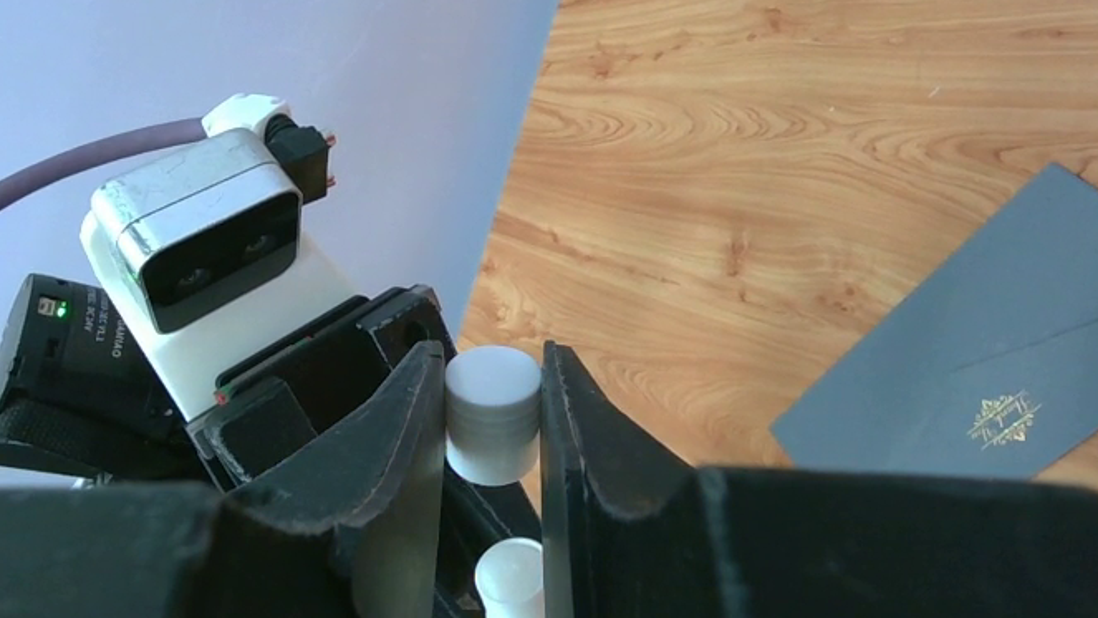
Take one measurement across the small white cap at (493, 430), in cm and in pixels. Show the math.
Actual span: about 2.8 cm
Opposite edges: (493, 347), (493, 484)
Span in pixels = 484 - 347 = 137 px
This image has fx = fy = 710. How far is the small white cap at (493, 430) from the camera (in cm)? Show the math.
Depth = focal length * actual span / span in pixels = 710 * 2.8 / 137 = 14.5 cm
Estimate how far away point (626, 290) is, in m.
0.602
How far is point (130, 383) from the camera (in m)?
0.233
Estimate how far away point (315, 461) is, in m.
0.086
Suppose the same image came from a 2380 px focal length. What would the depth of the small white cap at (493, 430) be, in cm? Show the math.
Depth = focal length * actual span / span in pixels = 2380 * 2.8 / 137 = 48.6 cm
